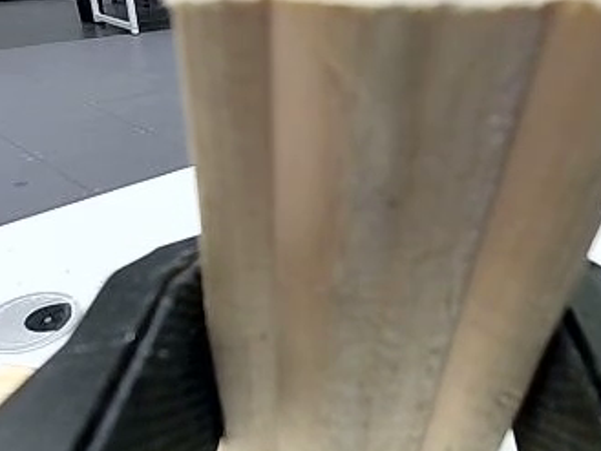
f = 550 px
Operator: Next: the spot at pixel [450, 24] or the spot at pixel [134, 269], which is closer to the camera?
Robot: The spot at pixel [450, 24]
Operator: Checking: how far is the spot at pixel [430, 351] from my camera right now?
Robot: 6.2cm
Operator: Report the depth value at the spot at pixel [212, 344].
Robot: 7.2cm
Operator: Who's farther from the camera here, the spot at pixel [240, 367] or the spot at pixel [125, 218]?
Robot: The spot at pixel [125, 218]
